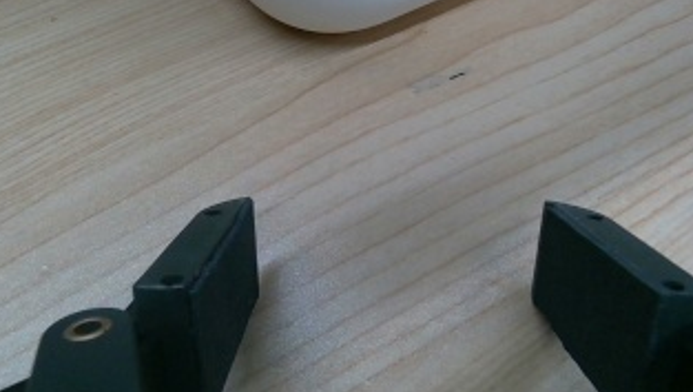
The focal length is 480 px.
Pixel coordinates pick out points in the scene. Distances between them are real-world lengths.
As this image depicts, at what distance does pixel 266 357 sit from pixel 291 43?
93 mm

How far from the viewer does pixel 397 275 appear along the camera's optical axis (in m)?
0.109

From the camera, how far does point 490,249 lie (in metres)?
0.112

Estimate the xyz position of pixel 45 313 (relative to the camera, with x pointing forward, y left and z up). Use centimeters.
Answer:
(10.4, 6.6, -2.6)

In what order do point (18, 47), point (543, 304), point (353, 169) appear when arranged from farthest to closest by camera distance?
point (18, 47) > point (353, 169) > point (543, 304)

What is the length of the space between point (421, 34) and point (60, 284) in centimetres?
11.9

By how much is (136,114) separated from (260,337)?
7.3 centimetres

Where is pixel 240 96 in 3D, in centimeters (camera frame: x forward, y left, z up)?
(13.6, 3.0, 2.8)

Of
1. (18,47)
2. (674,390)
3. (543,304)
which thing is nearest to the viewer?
(674,390)

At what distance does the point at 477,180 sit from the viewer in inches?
4.79

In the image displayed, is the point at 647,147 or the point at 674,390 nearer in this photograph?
the point at 674,390

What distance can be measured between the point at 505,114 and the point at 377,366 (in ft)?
0.253

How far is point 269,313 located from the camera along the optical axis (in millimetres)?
104

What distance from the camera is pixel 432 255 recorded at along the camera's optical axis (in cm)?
11.1

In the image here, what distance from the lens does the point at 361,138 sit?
129 mm

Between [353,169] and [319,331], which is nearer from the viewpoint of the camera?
[319,331]

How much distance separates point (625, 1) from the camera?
0.518ft

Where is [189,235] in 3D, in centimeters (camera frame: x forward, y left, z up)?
(7.8, 2.5, -0.7)

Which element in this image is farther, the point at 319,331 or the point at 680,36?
the point at 680,36

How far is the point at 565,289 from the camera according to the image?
8.2cm

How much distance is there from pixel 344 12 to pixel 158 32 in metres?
0.060

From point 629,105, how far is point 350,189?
0.273 ft

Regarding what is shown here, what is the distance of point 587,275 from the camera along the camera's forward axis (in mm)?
75
